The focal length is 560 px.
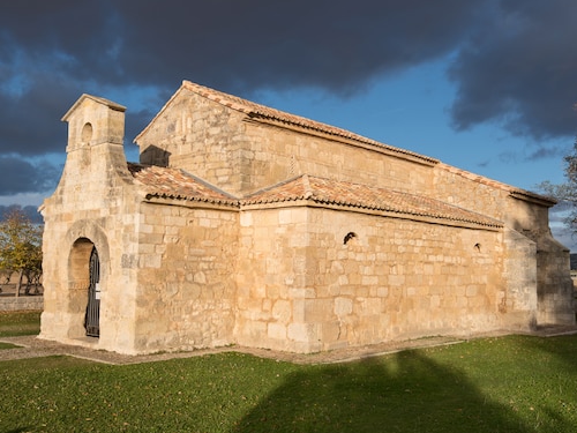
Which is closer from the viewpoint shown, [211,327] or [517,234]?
[211,327]

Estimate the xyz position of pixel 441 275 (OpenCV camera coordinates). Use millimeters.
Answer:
(4404, 1695, 16075)

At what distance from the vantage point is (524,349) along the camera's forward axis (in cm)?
1373

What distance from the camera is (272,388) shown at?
9.07m

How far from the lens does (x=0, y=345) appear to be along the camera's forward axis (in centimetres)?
1357

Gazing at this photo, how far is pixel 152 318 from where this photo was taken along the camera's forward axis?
39.8 feet

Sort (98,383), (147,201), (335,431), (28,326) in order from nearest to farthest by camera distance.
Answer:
(335,431)
(98,383)
(147,201)
(28,326)

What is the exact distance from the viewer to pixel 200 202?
1307cm

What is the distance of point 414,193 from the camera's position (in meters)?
20.1

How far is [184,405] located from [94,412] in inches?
46.5

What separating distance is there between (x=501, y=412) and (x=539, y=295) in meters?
14.4

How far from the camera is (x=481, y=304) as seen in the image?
17.7 m

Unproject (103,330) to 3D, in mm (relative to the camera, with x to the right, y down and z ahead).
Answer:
(-4125, 2546, 12689)

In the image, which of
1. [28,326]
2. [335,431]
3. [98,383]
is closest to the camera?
[335,431]

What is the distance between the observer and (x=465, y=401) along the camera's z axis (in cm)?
831

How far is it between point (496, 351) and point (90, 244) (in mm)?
10396

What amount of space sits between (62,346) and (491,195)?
14.5 metres

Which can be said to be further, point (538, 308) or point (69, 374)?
point (538, 308)

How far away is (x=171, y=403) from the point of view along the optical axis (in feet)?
26.4

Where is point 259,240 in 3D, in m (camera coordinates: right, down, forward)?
(-0.70, 0.58, 13.42)

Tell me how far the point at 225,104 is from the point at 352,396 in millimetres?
8698

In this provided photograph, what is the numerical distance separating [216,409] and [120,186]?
6.52m

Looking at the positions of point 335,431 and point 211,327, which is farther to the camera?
point 211,327
